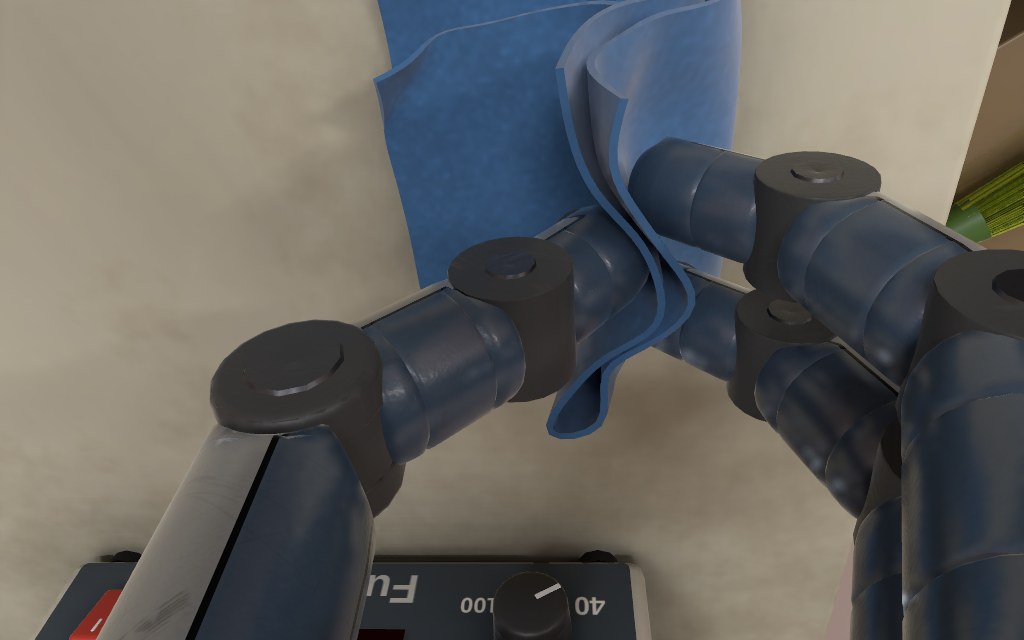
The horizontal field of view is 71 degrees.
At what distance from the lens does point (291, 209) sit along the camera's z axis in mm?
180

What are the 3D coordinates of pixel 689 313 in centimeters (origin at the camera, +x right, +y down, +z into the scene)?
(2.8, -0.1, 11.4)

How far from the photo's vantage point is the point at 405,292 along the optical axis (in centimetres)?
19.2

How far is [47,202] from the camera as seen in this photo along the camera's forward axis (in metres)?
0.183

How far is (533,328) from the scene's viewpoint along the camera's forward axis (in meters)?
0.100

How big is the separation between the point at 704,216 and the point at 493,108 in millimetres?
72

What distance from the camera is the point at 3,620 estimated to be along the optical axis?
291mm

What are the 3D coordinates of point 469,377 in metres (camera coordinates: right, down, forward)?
(-0.006, 0.007, 0.093)

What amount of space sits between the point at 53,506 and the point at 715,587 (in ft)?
0.765

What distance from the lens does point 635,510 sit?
23.5 cm

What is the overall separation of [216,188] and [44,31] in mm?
48

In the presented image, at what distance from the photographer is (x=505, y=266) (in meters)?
0.103

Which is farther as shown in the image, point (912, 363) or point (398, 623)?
point (398, 623)

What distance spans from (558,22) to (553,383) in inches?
3.24

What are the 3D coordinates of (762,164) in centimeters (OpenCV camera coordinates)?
(3.5, -2.2, 10.1)

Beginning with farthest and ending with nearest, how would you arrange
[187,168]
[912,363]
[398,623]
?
[398,623] → [187,168] → [912,363]

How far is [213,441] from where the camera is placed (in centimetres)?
7.7

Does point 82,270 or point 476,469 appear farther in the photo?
point 476,469

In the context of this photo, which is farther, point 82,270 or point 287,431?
point 82,270

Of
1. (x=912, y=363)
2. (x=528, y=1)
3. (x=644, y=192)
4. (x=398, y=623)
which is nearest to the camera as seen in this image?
(x=912, y=363)

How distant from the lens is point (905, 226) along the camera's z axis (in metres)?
0.082

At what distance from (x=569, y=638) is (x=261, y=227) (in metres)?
0.146

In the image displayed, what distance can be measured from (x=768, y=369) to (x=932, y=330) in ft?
0.112
